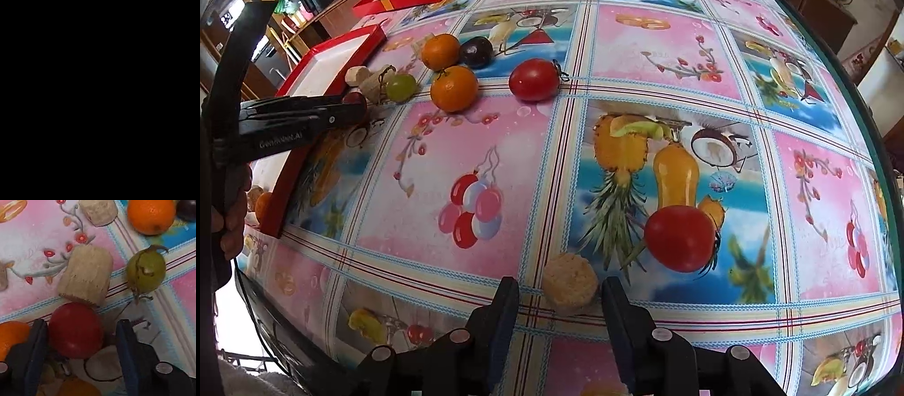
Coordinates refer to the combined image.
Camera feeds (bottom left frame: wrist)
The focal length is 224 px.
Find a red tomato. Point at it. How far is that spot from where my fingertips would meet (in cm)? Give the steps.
Where the fingertips would meet: at (80, 325), depth ≈ 13.1 cm
Red tomato: at (76, 335), depth ≈ 11.1 cm
Forward = object depth - fingertip depth = 11.1 - 13.1 = -2.0 cm
Right of the fingertips ≈ -0.2 cm
Down from the fingertips ≈ 0.0 cm
Distance = sqrt(forward^2 + right^2 + down^2) = sqrt((-2.0)^2 + (-0.2)^2 + 0.0^2) = 2.0 cm
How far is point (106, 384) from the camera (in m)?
0.12
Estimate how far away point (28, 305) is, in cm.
15.1
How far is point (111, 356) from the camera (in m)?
0.13
